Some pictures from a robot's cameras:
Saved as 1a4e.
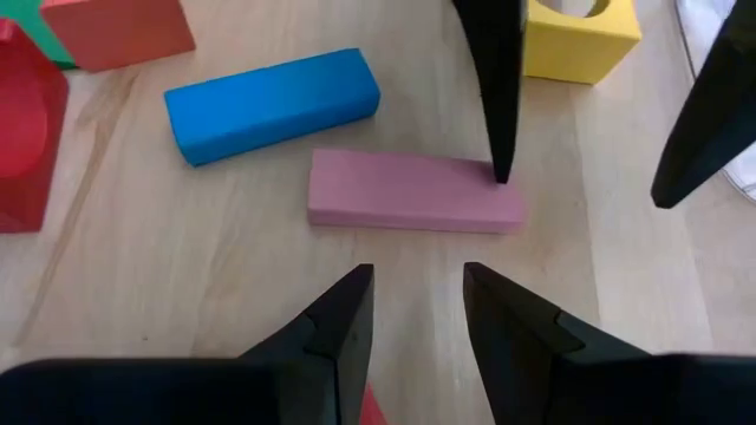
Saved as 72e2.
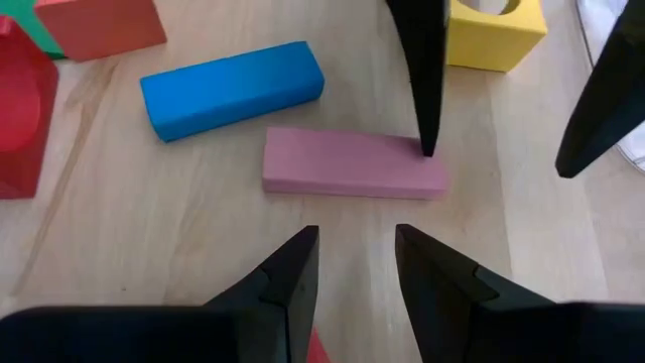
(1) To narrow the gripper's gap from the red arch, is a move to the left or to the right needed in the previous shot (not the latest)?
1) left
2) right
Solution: 1
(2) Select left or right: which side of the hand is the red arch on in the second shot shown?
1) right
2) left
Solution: 2
